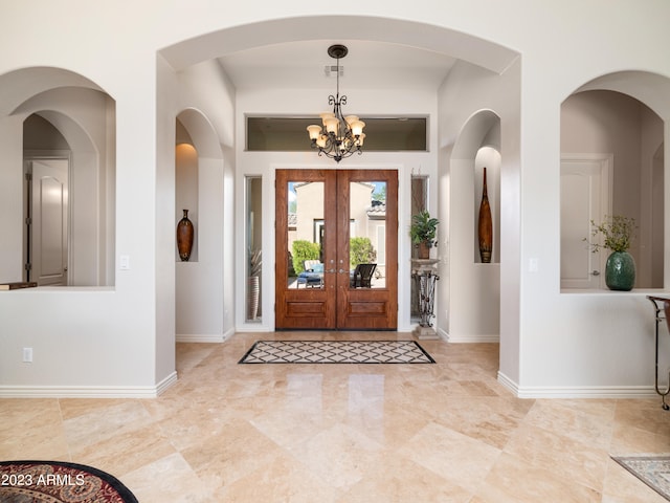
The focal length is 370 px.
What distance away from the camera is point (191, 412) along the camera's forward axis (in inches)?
111

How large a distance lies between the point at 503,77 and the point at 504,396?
2.93 metres

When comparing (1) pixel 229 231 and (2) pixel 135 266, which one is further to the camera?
(1) pixel 229 231

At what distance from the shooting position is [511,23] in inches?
123

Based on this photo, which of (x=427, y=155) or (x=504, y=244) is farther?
(x=427, y=155)

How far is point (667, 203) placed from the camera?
3391 millimetres

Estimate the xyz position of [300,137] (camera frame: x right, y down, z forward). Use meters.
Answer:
(-0.52, -1.72, 5.53)

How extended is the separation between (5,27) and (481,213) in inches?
214

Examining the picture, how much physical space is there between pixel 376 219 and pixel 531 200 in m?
2.63

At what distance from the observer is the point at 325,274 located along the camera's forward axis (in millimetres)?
5547

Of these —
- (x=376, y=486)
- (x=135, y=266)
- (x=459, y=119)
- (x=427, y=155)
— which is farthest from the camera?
(x=427, y=155)

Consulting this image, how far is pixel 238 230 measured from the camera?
5434 millimetres

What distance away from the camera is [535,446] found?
7.66 feet

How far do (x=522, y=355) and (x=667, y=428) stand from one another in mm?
994

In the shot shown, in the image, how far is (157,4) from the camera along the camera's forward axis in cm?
311

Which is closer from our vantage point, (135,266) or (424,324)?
(135,266)

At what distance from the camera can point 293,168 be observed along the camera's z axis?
215 inches

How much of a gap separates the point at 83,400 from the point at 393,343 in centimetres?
341

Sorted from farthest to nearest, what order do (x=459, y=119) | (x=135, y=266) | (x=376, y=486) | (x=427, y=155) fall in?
1. (x=427, y=155)
2. (x=459, y=119)
3. (x=135, y=266)
4. (x=376, y=486)

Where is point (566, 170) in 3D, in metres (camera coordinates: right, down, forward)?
(3.07, -1.07, 4.83)

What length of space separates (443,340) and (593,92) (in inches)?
148

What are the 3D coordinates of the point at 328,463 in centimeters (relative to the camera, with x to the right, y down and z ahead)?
(-4, 124, 214)

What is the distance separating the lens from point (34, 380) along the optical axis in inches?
123
